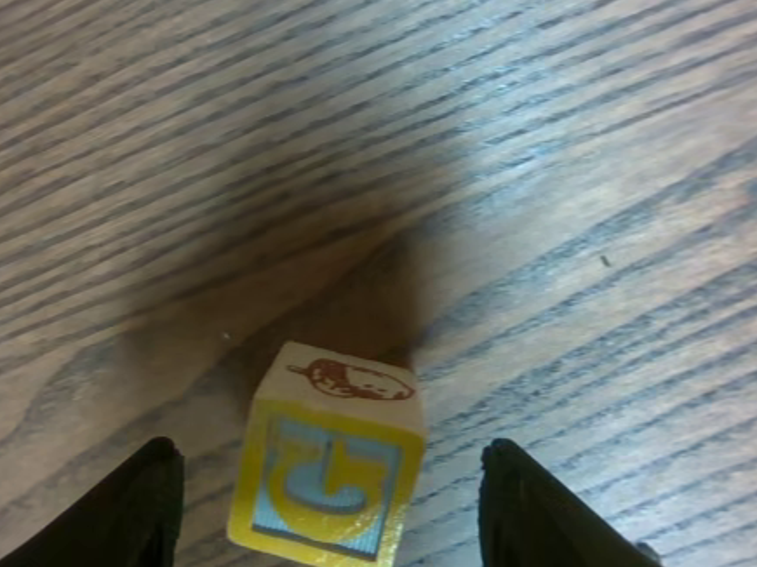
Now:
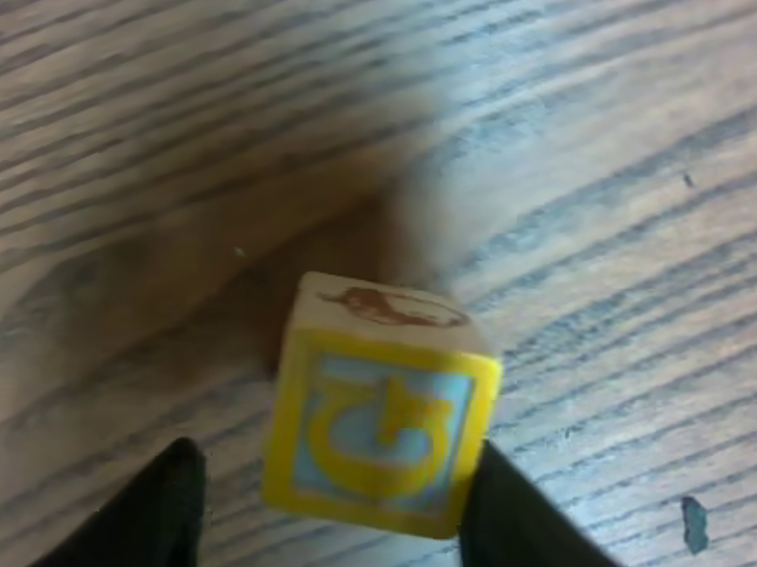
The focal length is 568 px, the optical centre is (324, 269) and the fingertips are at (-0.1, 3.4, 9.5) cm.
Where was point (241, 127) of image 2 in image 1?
[220, 235]
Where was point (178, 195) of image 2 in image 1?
[172, 291]
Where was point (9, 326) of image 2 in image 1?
[42, 401]
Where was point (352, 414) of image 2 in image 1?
[302, 471]
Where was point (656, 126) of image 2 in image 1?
[571, 216]
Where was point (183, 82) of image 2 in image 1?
[173, 201]
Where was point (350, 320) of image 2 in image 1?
[306, 392]
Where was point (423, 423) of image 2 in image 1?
[361, 480]
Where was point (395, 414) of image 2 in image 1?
[338, 472]
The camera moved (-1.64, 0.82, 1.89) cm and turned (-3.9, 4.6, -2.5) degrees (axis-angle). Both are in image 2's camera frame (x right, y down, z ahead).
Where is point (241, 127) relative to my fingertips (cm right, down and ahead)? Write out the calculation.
In image 1: (220, 235)
Lens distortion: small
With the camera's turn undone = (220, 235) rotated by (3.9, -4.6, 2.5) degrees = (174, 189)
Shift in x = 174 − 241 = -67 px
Pixels from centre = 174 − 324 = -150 px
Depth = (focal length × move right − pixels from centre × move ahead) / shift = (568 × (-1.64) − (-150) × 1.89) / (-67) = (-931.52 − (-283.5)) / (-67) = -648.02 / (-67) = 9.7 cm
Right of the camera = (x − centre x) × depth / focal length = (241 − 324) × 9.7 / 568 = -1.4 cm
Down from the camera = (y − centre y) × depth / focal length = (127 − 269) × 9.7 / 568 = -2.4 cm
From the fingertips = (right, down, depth) − fingertips = (-1.4, -2.4, 9.7) − (-0.1, 3.4, 9.5) = (-1.3, -5.8, 0.2) cm
Would the fingertips close on that exact spot? no
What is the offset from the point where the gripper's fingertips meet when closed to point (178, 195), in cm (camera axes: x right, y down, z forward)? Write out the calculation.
In image 1: (172, 291)
Lens distortion: small
With the camera's turn undone = (172, 291) rotated by (3.9, -4.6, 2.5) degrees = (122, 245)
Shift in x = 122 − 178 = -56 px
Pixels from centre = 122 − 324 = -202 px
Depth = (focal length × move right − pixels from centre × move ahead) / shift = (568 × (-1.64) − (-202) × 1.89) / (-56) = (-931.52 − (-381.78)) / (-56) = -549.74 / (-56) = 9.8 cm
Right of the camera = (x − centre x) × depth / focal length = (178 − 324) × 9.8 / 568 = -2.5 cm
Down from the camera = (y − centre y) × depth / focal length = (195 − 269) × 9.8 / 568 = -1.3 cm
From the fingertips = (right, down, depth) − fingertips = (-2.5, -1.3, 9.8) − (-0.1, 3.4, 9.5) = (-2.4, -4.7, 0.3) cm
Would the fingertips close on that exact spot? no
